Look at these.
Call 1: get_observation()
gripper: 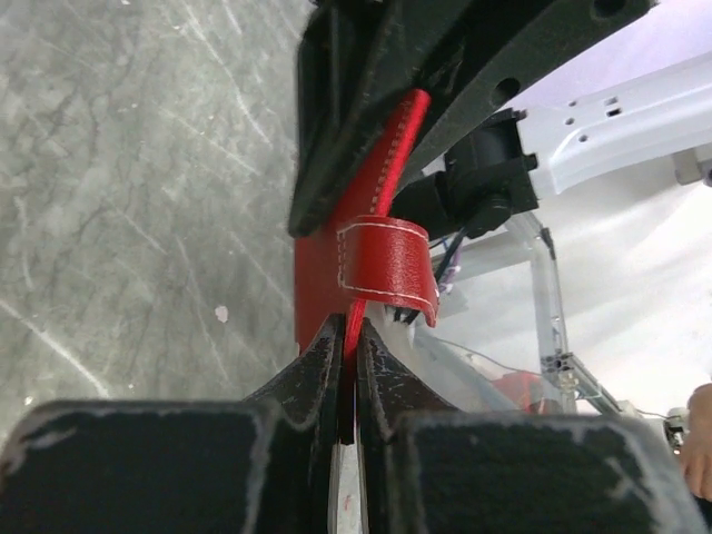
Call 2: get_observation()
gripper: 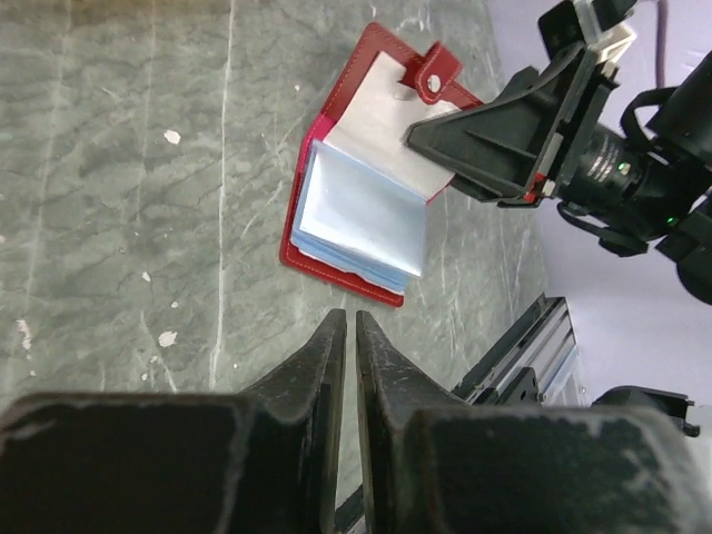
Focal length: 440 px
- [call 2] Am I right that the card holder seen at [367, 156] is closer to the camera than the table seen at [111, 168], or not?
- nope
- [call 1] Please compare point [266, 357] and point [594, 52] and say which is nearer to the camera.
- Going with point [266, 357].
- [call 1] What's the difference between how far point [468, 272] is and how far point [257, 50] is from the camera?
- Roughly 25 inches.
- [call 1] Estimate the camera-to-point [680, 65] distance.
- 12 inches or so.
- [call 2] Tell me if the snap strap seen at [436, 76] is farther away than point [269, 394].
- yep
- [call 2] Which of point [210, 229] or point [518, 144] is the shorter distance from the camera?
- Going with point [210, 229].
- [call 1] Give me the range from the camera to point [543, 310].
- That's 33 inches.
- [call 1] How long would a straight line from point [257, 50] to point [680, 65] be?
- I'd say 13 inches.
